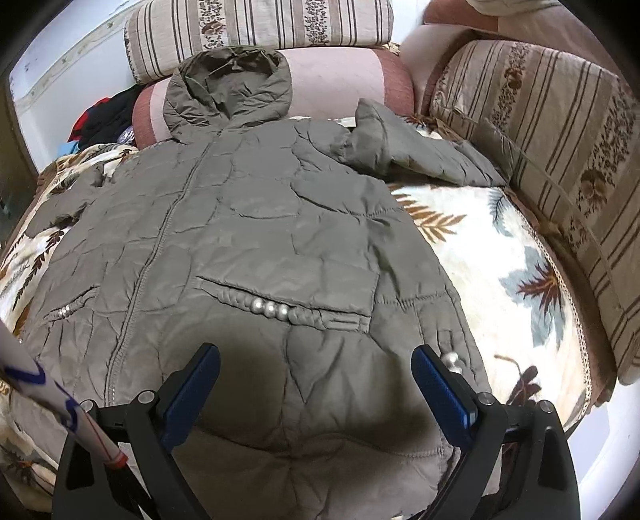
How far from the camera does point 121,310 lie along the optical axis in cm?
16.0

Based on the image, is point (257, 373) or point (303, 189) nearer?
point (257, 373)

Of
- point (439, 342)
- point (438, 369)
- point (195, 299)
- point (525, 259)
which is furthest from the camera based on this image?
point (525, 259)

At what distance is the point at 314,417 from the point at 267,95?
53.1 cm

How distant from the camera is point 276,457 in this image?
107mm

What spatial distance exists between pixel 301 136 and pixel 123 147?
1.822 ft

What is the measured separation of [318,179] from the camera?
27.0 cm

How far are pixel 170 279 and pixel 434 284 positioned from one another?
8.04 inches

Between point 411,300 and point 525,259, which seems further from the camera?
point 525,259

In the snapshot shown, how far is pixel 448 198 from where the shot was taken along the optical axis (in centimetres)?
30.0

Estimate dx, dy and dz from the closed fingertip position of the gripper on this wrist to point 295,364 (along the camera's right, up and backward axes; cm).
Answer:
(-1.3, -1.6, -0.8)

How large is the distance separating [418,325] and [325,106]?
56.7 centimetres

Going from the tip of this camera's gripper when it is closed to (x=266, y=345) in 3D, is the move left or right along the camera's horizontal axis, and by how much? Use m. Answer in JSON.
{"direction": "left", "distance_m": 0.032}

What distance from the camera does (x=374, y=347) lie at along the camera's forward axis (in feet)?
0.47

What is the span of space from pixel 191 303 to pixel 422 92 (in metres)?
0.70

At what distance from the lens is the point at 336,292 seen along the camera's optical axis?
6.39 inches

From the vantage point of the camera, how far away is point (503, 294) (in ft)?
0.64

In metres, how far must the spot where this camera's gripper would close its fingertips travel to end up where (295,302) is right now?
0.04

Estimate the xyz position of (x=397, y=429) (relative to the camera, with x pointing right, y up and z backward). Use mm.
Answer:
(44, -85, -110)

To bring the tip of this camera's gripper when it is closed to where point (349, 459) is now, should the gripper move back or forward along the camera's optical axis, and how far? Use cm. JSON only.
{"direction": "back", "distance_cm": 2.5}

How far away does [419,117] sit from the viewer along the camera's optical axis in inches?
20.45

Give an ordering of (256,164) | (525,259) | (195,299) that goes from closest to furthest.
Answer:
(195,299)
(525,259)
(256,164)

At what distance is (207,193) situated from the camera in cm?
26.7

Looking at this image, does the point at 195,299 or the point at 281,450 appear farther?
the point at 195,299

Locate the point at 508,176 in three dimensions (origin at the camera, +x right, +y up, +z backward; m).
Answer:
(0.334, 0.171, -0.306)

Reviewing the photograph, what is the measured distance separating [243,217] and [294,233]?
0.196 ft

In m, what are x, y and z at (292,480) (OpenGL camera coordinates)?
(-0.013, -0.113, -0.100)
